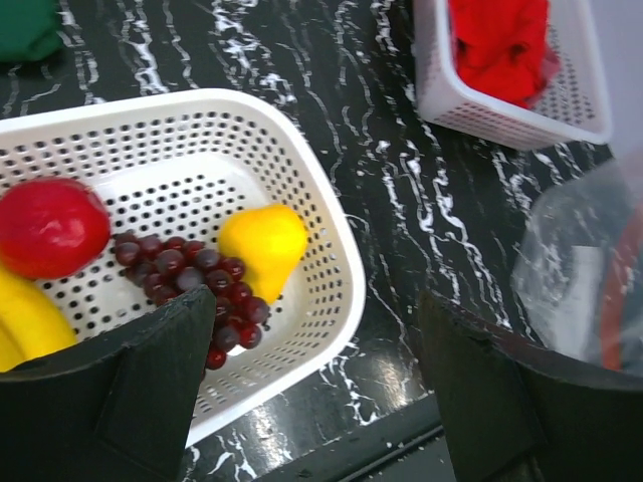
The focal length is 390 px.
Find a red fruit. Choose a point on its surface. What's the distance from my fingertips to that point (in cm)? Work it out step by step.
Where the fingertips would meet: pixel (317, 295), depth: about 14.9 cm
Red fruit: pixel (54, 221), depth: about 26.1 cm
Forward = object depth - fingertip depth = 26.1 - 14.9 = 11.2 cm
Right of the fingertips: about -17.9 cm
Down from the fingertips: about -3.5 cm
Total distance = sqrt(forward^2 + right^2 + down^2) = sqrt(11.2^2 + (-17.9)^2 + (-3.5)^2) = 21.4 cm
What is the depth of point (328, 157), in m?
0.447
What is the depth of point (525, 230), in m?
0.537
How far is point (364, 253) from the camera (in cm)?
43.1
